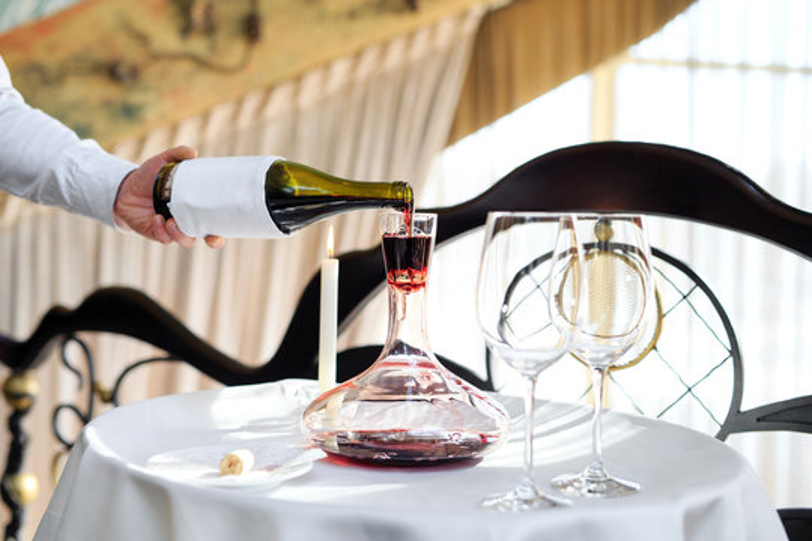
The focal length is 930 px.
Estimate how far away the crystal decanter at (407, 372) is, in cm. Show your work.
Opposite edges: (398, 211), (398, 463)
Physical span ≈ 24.6 cm
Apparent span = 463 - 211 = 252 px
Depth = focal length × physical span / apparent span = 930 × 24.6 / 252 = 90.8 cm
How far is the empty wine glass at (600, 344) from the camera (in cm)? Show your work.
Opposite edges: (612, 216), (594, 497)
Physical span ≈ 23.6 cm
Apparent span = √((612 - 594)² + (497 - 216)²) = 282 px
Depth = focal length × physical span / apparent span = 930 × 23.6 / 282 = 77.8 cm
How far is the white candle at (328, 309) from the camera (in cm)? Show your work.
Opposite edges: (331, 225), (326, 391)
Physical span ≈ 18.1 cm
Apparent span = √((331 - 326)² + (391 - 225)²) = 166 px
Depth = focal length × physical span / apparent span = 930 × 18.1 / 166 = 101.4 cm
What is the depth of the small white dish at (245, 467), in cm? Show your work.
Opposite edges: (144, 465), (313, 464)
Physical span ≈ 15.1 cm
Apparent span = √((313 - 144)² + (465 - 464)²) = 169 px
Depth = focal length × physical span / apparent span = 930 × 15.1 / 169 = 83.1 cm
